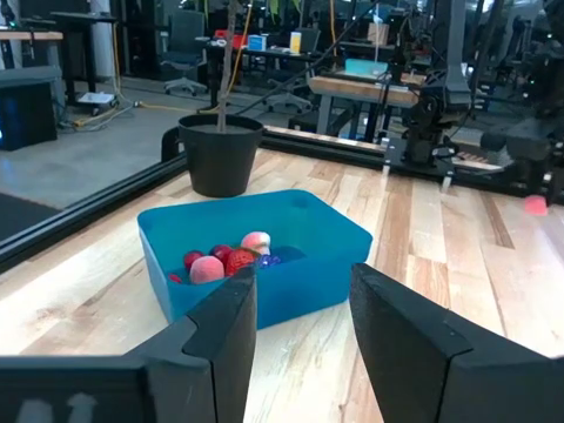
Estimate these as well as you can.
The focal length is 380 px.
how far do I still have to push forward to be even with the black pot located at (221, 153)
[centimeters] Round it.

Approximately 42 centimeters.

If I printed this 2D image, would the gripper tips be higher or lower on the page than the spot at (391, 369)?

The gripper tips are higher in the 2D image.

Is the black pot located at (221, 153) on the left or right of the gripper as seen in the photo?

Left, as far as I can tell.

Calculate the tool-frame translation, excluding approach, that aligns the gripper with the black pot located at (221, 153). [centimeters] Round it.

Go 7 centimeters to the left and 4 centimeters down.

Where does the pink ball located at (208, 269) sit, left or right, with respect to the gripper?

Confirmed: left.

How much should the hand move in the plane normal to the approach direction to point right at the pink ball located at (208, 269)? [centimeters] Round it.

The alignment correction needed for the pink ball located at (208, 269) in gripper coordinates is 6 centimeters to the left and 11 centimeters down.

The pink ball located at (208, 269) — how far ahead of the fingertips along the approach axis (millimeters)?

The pink ball located at (208, 269): 209 millimeters.

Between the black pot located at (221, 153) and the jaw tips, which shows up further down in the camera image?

In the camera image, the jaw tips appear further down.

